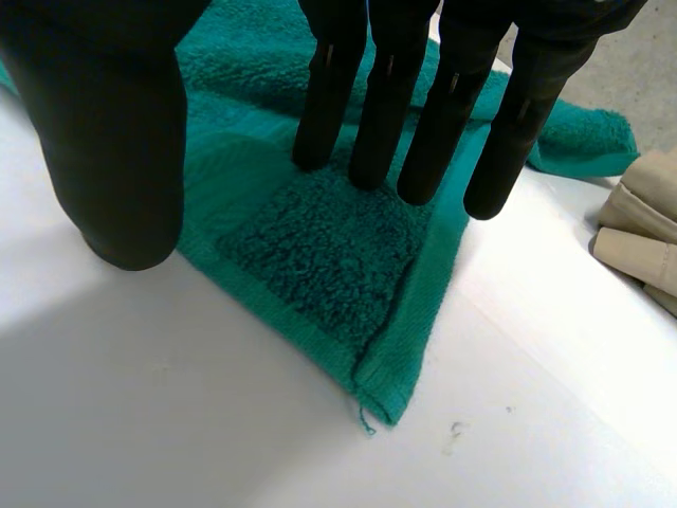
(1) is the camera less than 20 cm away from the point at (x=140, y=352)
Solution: yes
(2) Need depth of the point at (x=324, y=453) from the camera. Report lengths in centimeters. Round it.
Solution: It's 9 cm away.
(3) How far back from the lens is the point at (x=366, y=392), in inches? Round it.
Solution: The point at (x=366, y=392) sits about 4 in away.
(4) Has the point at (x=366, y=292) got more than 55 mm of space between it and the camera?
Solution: yes
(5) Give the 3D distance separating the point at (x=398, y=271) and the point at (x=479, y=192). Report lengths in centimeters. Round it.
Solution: Looks like 4 cm.
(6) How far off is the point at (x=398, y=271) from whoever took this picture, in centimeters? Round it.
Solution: 14 cm from the camera.
